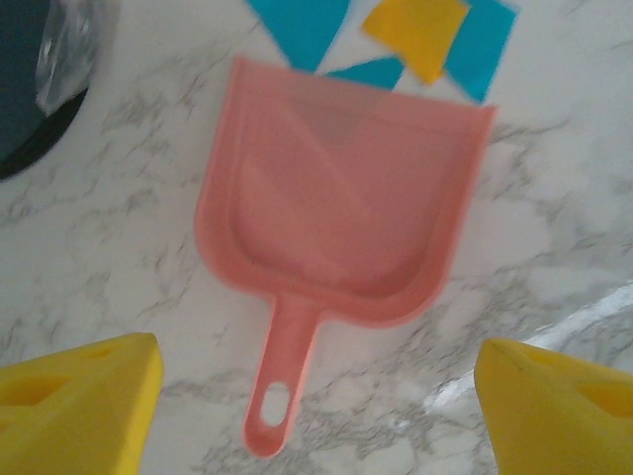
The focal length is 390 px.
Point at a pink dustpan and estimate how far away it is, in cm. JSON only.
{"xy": [341, 198], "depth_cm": 22.5}
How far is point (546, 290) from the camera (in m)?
0.208
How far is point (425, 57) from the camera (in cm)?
20.9
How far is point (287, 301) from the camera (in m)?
0.211
